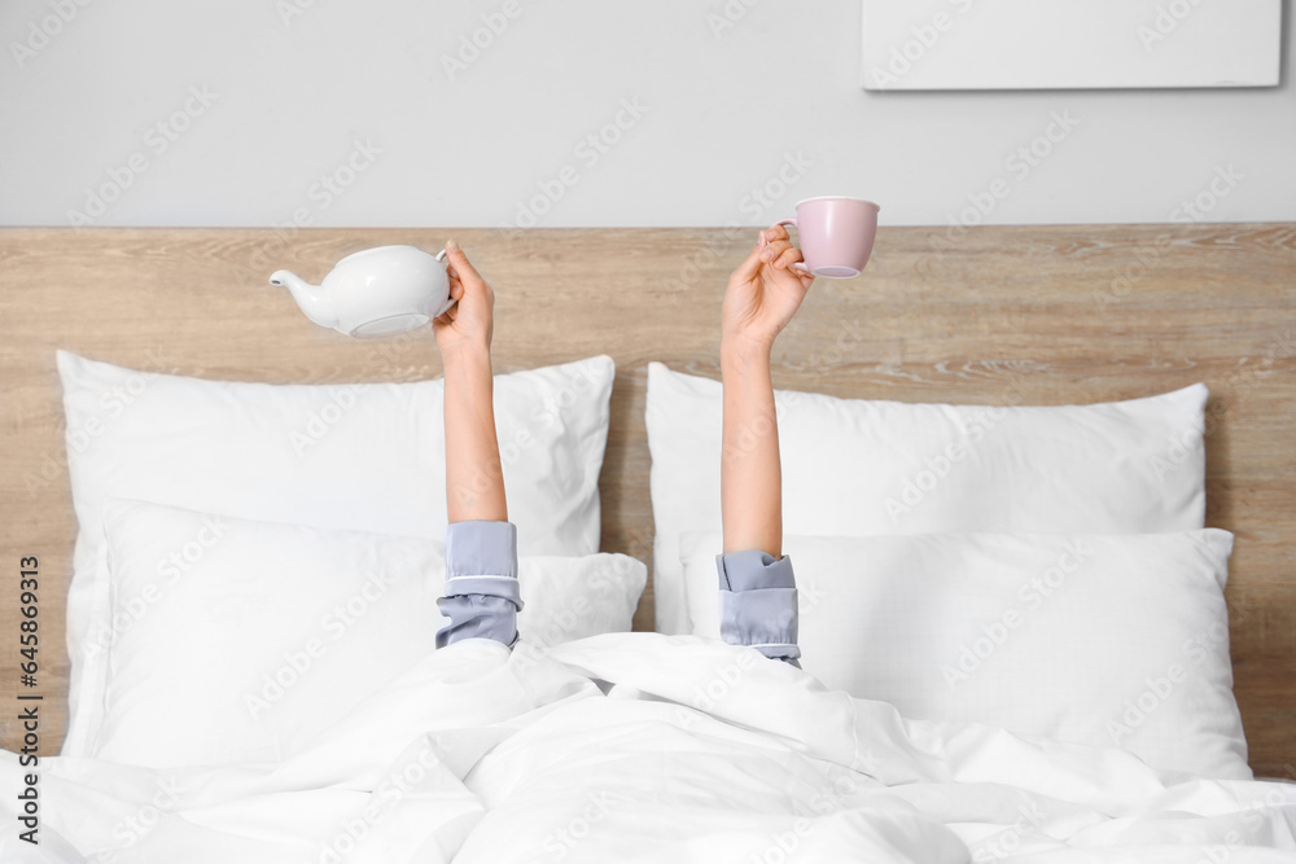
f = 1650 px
will need to grip the pink ceramic cup, how wide is it
[metres] Answer in JSON. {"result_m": 0.08}
Compute the real length of the white pillow at [929, 468]. [metres] Answer in JSON. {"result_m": 0.65}
Straight-line distance, the white pillow at [929, 468] to the white teapot at [375, 292] (metres)? Answer in JSON. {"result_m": 0.70}
Guess how far the white teapot at [375, 292] is from the lens. [metres] Answer in JSON. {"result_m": 1.60}
What distance is the pink ceramic cup from the camera at (metres)? Answer in JSON. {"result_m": 1.62}
How far away does the white pillow at [929, 468] sit from the point where this was shot (metres)? Answer in JSON. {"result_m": 1.92}
